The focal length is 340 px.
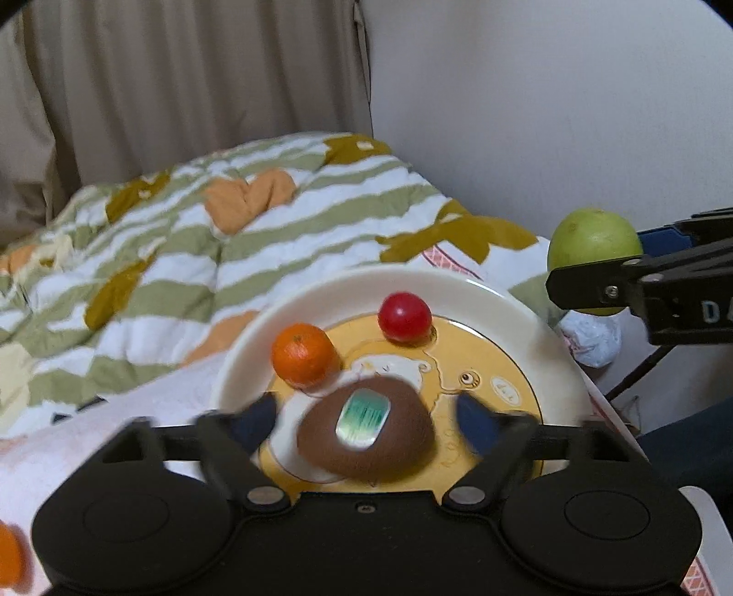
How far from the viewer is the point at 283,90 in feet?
3.36

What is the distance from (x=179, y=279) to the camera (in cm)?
49.6

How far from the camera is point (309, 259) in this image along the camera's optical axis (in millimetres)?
548

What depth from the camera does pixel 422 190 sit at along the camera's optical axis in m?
0.69

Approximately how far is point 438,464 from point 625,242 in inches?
5.72

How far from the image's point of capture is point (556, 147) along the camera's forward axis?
54.3 centimetres

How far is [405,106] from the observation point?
898mm

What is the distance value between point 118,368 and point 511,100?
2.852 ft

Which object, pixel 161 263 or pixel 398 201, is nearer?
pixel 161 263

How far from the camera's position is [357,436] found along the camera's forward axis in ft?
0.45

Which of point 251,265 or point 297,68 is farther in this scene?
point 297,68

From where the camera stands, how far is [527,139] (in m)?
0.60

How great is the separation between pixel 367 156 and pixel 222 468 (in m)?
0.90

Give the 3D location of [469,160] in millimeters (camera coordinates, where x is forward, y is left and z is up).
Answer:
(784, -264, 409)

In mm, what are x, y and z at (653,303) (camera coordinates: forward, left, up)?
(71, -80, 5)

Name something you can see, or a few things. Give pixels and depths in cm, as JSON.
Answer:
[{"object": "small red fruit", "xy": [404, 316], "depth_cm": 20.7}, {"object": "cream plate", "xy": [481, 293], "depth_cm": 21.4}, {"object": "orange mandarin", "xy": [302, 351], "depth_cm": 18.4}, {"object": "brown kiwi", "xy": [366, 433], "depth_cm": 13.6}]

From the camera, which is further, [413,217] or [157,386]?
[413,217]

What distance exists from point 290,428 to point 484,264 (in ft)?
1.07
